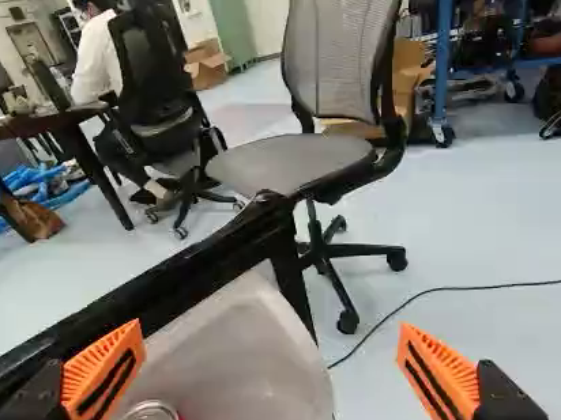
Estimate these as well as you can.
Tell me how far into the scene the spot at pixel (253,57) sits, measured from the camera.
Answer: 7.06 meters
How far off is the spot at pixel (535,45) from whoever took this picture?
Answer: 1.78 meters
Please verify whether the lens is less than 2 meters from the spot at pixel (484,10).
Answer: Nope
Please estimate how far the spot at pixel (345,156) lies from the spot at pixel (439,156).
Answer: 1.29 meters
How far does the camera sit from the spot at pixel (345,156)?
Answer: 0.96 meters
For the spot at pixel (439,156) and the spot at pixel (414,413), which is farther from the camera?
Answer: The spot at pixel (439,156)
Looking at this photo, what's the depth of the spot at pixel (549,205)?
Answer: 1.41 meters
